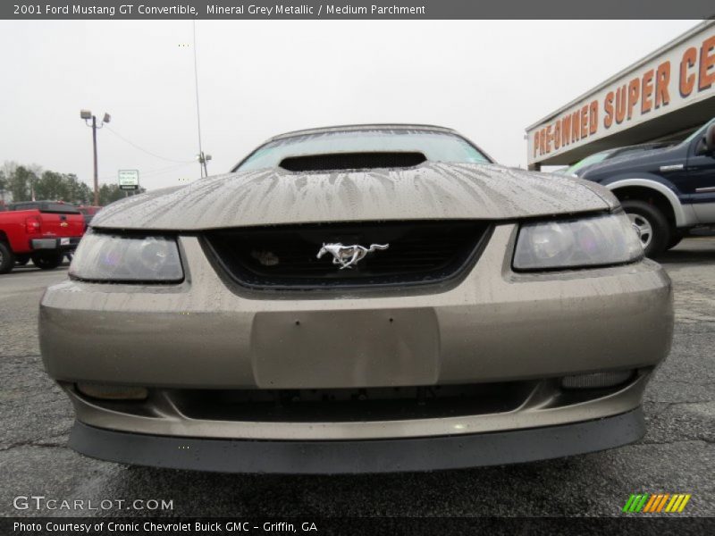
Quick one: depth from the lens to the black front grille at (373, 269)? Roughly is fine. 157 cm
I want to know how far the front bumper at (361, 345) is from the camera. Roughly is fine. 143 cm
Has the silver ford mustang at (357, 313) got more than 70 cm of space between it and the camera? Yes
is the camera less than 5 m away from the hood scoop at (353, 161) Yes
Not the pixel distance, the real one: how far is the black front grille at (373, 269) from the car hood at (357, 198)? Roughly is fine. 21 cm
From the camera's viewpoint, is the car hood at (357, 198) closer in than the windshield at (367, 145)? Yes
